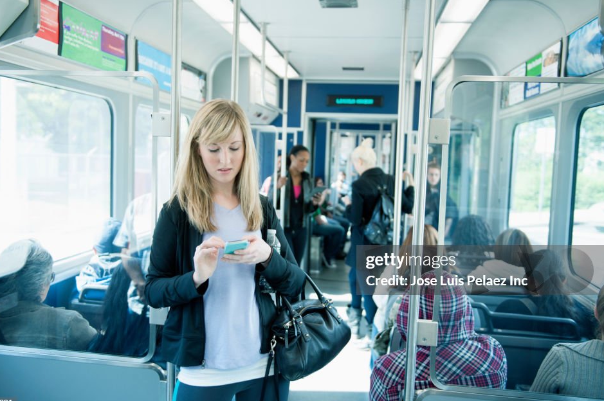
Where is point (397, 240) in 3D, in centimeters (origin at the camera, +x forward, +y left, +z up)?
(368, -76, -32)

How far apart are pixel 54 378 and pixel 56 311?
0.99ft

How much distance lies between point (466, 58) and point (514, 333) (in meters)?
3.22

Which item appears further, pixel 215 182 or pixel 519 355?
pixel 519 355

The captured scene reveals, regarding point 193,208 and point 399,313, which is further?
point 399,313

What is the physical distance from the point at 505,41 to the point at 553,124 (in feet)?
3.55

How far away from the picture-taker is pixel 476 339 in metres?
2.10

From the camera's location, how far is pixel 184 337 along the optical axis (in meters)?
1.44

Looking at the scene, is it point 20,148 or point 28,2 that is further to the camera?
point 20,148

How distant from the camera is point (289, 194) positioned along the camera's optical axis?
5123mm

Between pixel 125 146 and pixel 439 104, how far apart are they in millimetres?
4055

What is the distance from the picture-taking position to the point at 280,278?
149cm

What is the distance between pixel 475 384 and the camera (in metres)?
1.98

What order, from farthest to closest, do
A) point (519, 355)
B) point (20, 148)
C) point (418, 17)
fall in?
point (418, 17)
point (20, 148)
point (519, 355)

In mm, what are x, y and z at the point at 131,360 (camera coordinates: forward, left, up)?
(2001, 741, -694)

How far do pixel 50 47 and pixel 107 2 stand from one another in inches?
31.8

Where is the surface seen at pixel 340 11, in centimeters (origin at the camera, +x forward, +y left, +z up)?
(406, -34, 166)

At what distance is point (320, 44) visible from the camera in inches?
211

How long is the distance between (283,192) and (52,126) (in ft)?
7.88

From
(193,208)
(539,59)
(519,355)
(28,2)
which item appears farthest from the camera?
(539,59)

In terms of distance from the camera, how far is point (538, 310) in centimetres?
235

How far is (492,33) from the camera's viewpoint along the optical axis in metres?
4.06

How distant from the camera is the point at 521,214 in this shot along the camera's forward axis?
3.84 metres
